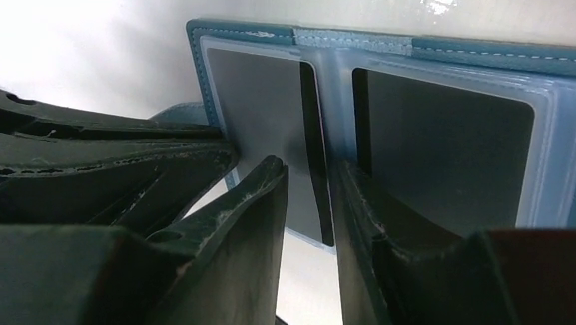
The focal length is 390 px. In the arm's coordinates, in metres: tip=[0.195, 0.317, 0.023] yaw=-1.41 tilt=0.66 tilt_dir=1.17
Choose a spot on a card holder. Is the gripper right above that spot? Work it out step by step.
Card holder: at (484, 144)
Going straight down, the gripper lands at: (314, 161)
Offset right in the picture ~ 0.057 m
Offset up in the picture ~ 0.030 m
Picture right, in the arm's axes = (cos(yaw), sin(yaw)) = (cos(-1.41), sin(-1.41)) = (0.160, -0.987)
Picture up, in the arm's axes = (-sin(yaw), cos(yaw)) = (0.987, 0.160)
Move = offset right * picture right + offset up * picture up = 0.057 * (0.160, -0.987) + 0.030 * (0.987, 0.160) = (0.039, -0.051) m
New position = tip + move = (0.195, 0.317) + (0.039, -0.051) = (0.234, 0.266) m
Distance to move = sqrt(0.039**2 + (-0.051)**2) = 0.064 m
Lined up (within 0.02 m)? 0.064 >= 0.02, so no
